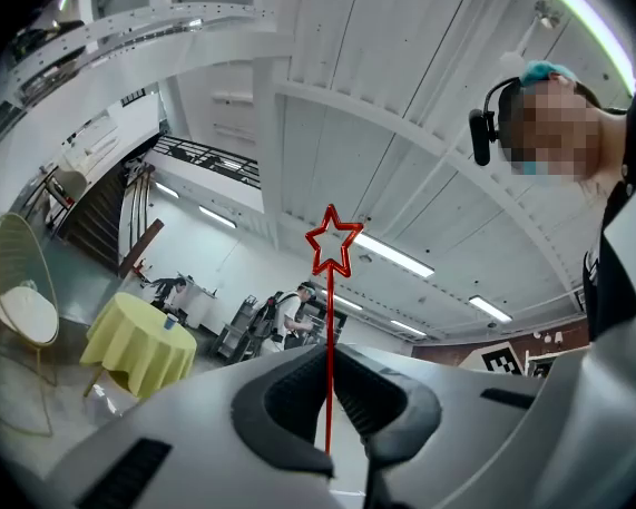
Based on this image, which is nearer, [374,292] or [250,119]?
[374,292]

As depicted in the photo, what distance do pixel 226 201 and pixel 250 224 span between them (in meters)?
0.981

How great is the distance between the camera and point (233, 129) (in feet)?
19.210

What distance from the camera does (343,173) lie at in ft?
6.264

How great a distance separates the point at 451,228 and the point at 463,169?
91.2 centimetres

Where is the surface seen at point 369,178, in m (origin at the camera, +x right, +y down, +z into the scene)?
(0.590, -0.894, 1.818)

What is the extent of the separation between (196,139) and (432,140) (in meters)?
8.663

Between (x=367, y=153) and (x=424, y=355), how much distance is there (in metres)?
6.554

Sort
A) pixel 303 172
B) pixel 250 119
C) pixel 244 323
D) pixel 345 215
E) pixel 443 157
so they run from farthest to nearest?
1. pixel 250 119
2. pixel 244 323
3. pixel 345 215
4. pixel 303 172
5. pixel 443 157

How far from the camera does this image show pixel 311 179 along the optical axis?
219.9 cm

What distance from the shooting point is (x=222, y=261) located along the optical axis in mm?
3706

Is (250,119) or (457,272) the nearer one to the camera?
(457,272)

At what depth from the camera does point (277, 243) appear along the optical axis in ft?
12.127

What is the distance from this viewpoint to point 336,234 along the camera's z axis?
2889mm

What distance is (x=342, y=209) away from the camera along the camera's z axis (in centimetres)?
240.4

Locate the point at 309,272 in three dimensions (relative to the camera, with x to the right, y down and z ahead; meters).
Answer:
(-0.214, 0.423, 3.947)

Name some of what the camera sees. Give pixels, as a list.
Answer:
- star stick (329, 314)

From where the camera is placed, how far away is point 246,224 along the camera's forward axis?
160.65 inches
